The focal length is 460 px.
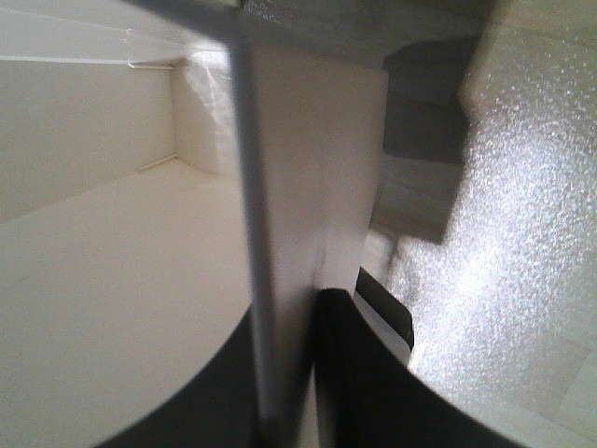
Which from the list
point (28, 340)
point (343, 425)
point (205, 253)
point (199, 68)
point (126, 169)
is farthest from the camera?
point (199, 68)

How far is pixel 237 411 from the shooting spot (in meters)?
0.067

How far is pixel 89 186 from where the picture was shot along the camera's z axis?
45.8 cm

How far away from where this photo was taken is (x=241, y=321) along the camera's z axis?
0.100 m

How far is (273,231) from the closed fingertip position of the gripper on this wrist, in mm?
34

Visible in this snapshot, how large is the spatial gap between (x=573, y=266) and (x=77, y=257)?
63.5 centimetres

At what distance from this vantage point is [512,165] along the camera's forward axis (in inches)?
25.90

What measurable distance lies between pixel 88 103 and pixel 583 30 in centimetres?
59.1

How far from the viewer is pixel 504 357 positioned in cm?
69.6

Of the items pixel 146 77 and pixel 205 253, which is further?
pixel 146 77

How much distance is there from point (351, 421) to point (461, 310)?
672mm

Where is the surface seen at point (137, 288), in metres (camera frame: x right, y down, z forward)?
(-0.115, 0.056, 0.325)

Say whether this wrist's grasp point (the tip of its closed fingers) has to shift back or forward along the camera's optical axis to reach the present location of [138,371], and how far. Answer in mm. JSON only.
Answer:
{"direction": "forward", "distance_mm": 133}

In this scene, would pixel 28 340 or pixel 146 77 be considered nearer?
pixel 28 340

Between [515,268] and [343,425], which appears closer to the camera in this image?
[343,425]

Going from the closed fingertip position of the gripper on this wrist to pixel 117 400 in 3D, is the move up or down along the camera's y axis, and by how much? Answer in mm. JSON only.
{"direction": "down", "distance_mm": 66}

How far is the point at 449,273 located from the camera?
27.21 inches

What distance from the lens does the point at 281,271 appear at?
152mm

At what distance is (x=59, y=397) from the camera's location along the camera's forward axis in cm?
22.7

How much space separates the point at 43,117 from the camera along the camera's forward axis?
38.5 centimetres

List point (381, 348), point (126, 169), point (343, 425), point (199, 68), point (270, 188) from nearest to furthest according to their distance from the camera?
point (343, 425)
point (381, 348)
point (270, 188)
point (126, 169)
point (199, 68)

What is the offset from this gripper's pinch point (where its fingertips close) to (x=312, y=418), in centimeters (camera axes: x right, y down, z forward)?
(0.3, 2.7, 0.5)

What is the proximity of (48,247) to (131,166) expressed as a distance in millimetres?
172

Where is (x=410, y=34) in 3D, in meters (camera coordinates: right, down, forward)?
(0.156, -0.249, 0.663)

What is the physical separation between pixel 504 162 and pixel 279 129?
603 millimetres

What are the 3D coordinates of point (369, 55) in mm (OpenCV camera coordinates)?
(102, -229, 692)

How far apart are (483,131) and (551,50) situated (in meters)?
0.128
